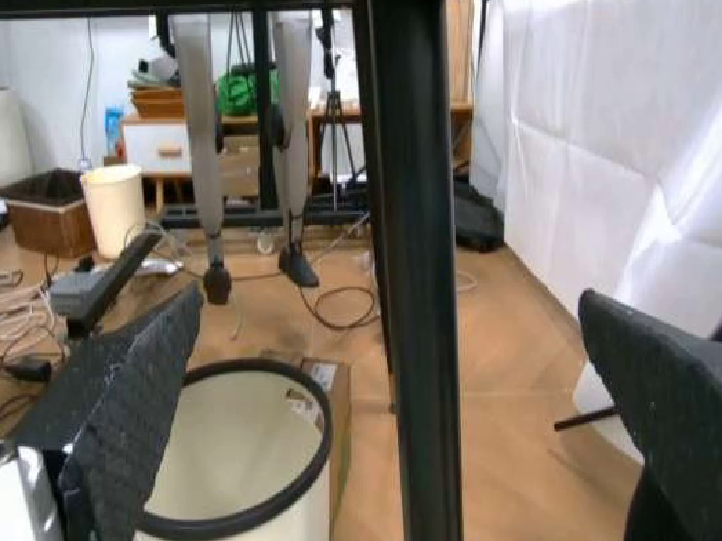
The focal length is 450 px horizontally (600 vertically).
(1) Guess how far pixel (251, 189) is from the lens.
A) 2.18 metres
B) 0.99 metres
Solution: A
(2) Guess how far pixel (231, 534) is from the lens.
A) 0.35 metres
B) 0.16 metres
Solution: A
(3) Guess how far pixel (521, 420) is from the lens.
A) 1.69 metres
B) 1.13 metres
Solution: B
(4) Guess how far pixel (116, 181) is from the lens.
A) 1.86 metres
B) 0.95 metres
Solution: A
